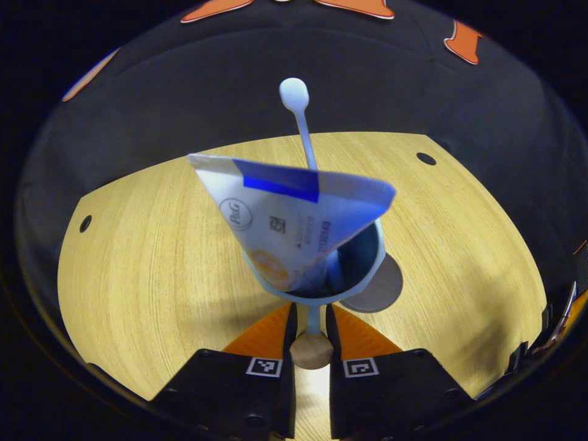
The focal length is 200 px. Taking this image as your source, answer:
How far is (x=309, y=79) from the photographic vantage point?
262 millimetres

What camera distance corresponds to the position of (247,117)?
327 millimetres

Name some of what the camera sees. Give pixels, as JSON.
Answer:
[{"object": "light blue cup", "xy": [316, 294]}, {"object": "round wooden knob", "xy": [312, 350]}, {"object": "wooden desktop", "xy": [160, 245]}, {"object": "toothbrush", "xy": [296, 101]}, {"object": "toothpaste tube", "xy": [289, 214]}, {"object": "dark round coaster", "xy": [383, 288]}]

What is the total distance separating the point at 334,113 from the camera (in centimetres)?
34.3

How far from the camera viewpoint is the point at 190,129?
1.024ft

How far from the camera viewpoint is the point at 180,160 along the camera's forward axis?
387 mm

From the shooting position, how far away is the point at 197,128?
0.315 m

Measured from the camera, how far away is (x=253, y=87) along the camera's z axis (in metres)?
0.263
